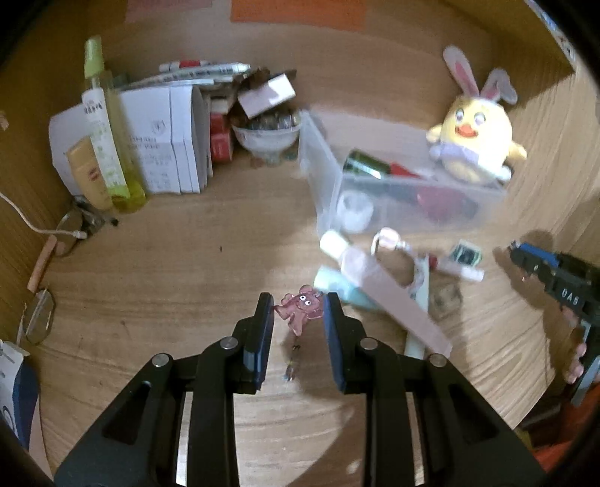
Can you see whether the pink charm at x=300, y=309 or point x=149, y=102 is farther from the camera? Point x=149, y=102
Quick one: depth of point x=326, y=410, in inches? 4.9 inches
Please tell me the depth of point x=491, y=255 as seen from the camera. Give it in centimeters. 23.4 centimeters
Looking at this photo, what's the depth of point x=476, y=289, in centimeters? 19.6 centimeters
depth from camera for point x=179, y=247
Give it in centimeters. 20.2 centimeters
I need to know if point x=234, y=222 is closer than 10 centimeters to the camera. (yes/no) No
